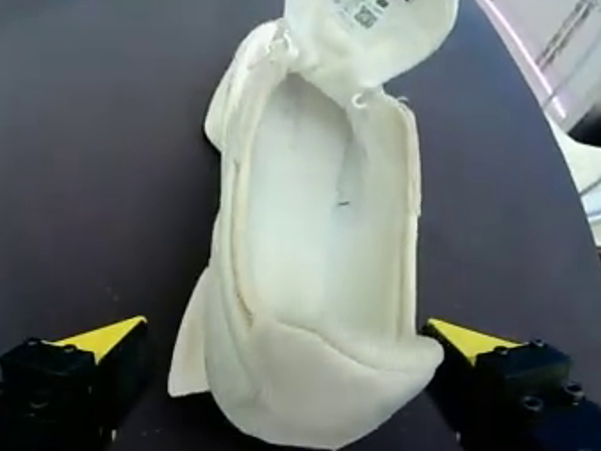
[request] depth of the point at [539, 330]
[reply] 26.4 centimeters
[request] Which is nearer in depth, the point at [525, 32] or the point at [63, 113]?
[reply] the point at [63, 113]
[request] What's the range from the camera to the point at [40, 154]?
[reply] 19.6 centimeters
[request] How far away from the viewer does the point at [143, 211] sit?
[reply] 20.6 centimeters
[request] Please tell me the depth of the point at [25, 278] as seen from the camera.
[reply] 16.1 centimeters
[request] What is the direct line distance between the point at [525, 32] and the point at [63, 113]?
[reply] 434.9 centimeters
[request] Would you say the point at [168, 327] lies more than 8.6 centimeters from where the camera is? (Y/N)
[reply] Y
